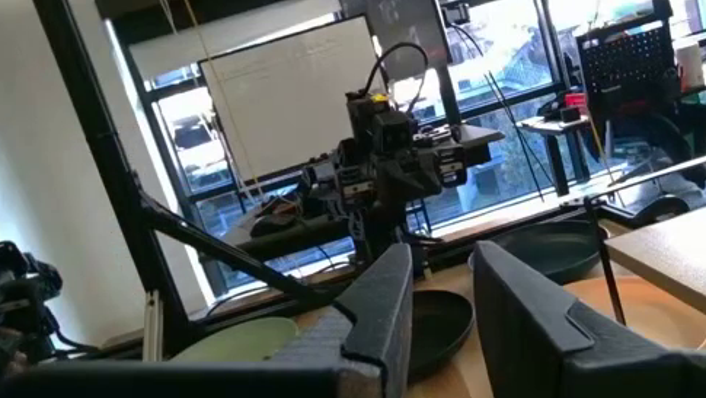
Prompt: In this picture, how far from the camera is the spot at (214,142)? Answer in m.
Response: From the lens, the spot at (214,142) is about 3.46 metres away.

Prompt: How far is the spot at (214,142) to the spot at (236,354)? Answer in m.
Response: Straight-line distance, the spot at (214,142) to the spot at (236,354): 2.94 metres.

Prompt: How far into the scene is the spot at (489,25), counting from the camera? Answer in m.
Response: The z-distance from the camera to the spot at (489,25) is 3.30 metres.

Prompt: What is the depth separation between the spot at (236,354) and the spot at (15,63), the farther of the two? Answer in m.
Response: Along the viewing axis, the spot at (15,63) lies beyond the spot at (236,354) by 2.13 metres.

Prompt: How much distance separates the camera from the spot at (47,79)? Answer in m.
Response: The spot at (47,79) appears at a camera distance of 2.86 metres.

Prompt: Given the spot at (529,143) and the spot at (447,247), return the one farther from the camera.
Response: Of the spot at (529,143) and the spot at (447,247), the more distant from the viewpoint is the spot at (529,143).

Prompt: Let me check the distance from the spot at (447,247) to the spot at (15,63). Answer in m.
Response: The spot at (15,63) lies at a distance from the spot at (447,247) of about 3.03 metres.

